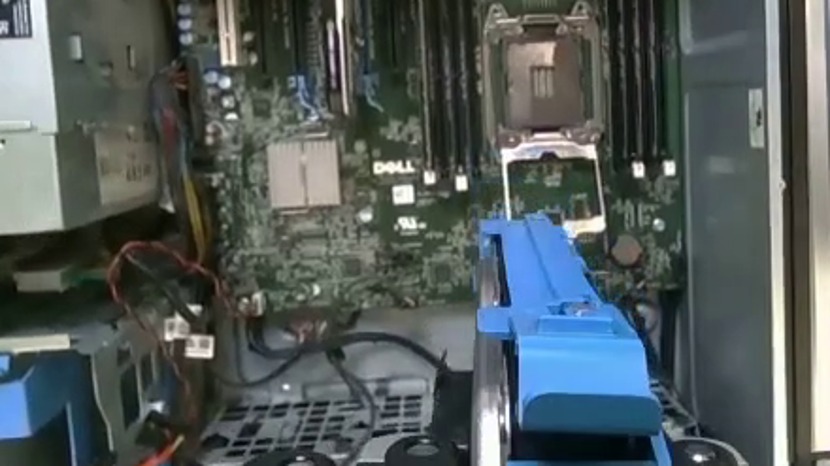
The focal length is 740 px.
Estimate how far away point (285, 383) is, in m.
0.50
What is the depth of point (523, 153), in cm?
47.9
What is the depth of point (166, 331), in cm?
42.7
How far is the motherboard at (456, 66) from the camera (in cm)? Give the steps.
Real size: about 31.3 cm
Edges: (191, 83), (677, 53)
Size in the image = sqrt((677 - 191)^2 + (83 - 53)^2) = 487 px
Depth = focal length * real size / size in the image = 740 * 31.3 / 487 = 47.6 cm
